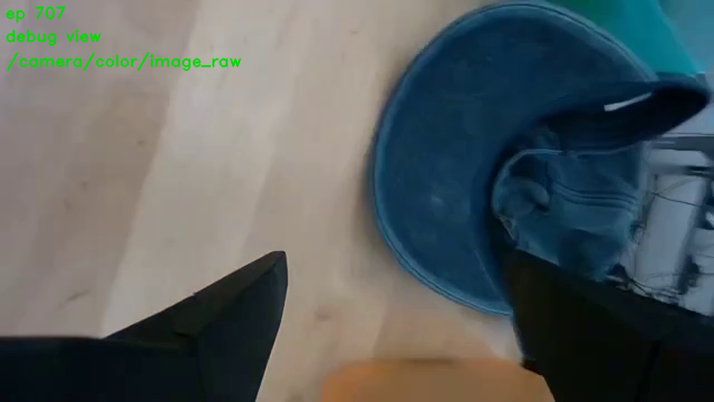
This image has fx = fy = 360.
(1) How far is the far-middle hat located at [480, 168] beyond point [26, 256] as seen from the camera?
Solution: 0.097 meters.
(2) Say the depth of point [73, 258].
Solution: 0.138 meters.
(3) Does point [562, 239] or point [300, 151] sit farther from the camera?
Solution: Point [562, 239].
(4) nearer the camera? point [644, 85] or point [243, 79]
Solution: Point [243, 79].
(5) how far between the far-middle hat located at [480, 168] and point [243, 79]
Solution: 0.148 meters.
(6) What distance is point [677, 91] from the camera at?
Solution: 0.220 meters.
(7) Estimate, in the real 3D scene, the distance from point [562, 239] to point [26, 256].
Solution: 0.301 meters.
